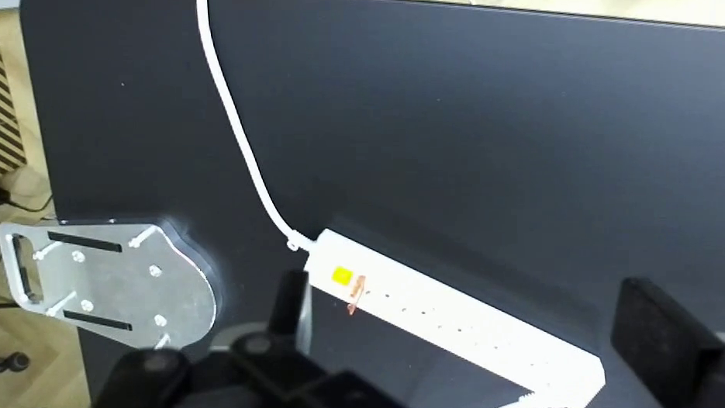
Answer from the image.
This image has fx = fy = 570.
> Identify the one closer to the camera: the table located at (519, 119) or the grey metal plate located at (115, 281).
the table
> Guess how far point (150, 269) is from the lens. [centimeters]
66 cm
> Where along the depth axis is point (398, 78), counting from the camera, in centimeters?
53 cm
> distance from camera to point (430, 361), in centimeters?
64 cm
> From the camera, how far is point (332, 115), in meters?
0.56 m
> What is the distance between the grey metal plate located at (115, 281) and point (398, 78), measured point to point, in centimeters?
41 cm
